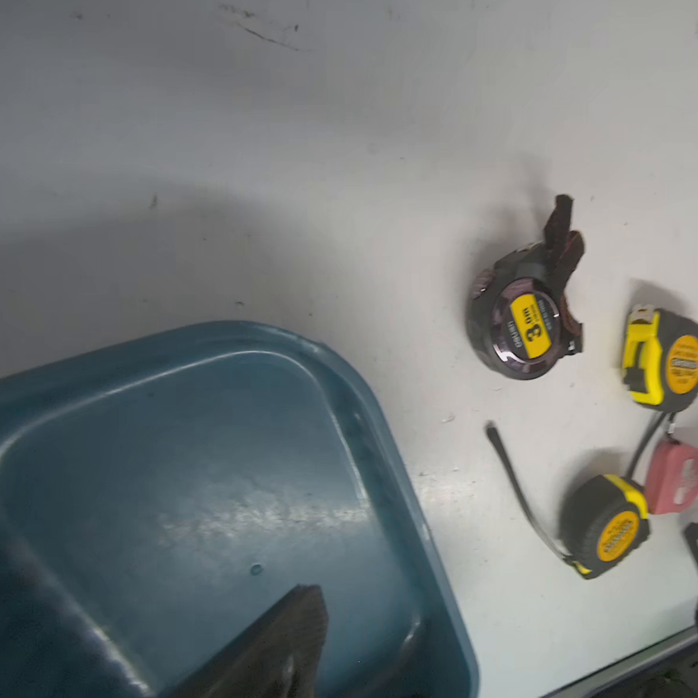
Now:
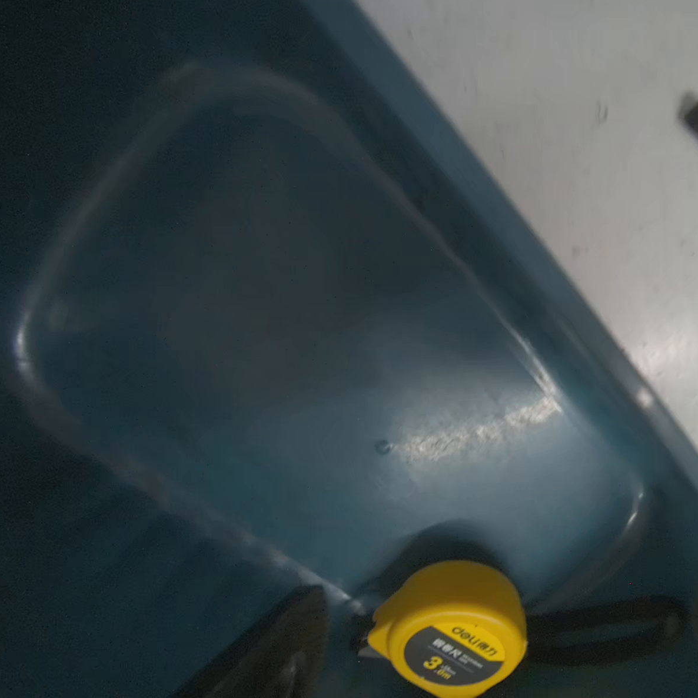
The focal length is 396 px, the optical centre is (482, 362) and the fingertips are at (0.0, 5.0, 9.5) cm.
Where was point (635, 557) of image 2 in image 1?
[404, 667]
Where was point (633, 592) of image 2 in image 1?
[396, 694]
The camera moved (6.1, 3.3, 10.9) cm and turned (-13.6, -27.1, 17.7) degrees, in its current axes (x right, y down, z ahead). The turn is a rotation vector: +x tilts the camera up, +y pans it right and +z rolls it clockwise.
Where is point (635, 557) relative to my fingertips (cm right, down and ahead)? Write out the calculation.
Same point in image 1: (404, 667)
Lens distortion: small, but non-square pixels can throw off triangulation
Estimated depth ≈ 17.6 cm
Right of the camera ≈ 6.7 cm
Down from the camera ≈ 8.1 cm
From the fingertips = (right, down, depth) - fingertips = (6.7, 8.1, 17.6) - (0.0, 5.0, 9.5) = (6.7, 3.1, 8.1) cm
Between the fingers? no
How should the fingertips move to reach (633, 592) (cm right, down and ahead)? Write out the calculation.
Same point in image 1: (396, 694)
Lens distortion: small, but non-square pixels can throw off triangulation
Estimated depth ≈ 17.2 cm
Right of the camera ≈ 6.5 cm
Down from the camera ≈ 9.3 cm
From the fingertips = (right, down, depth) - fingertips = (6.5, 9.3, 17.2) - (0.0, 5.0, 9.5) = (6.5, 4.3, 7.7) cm
Between the fingers? no
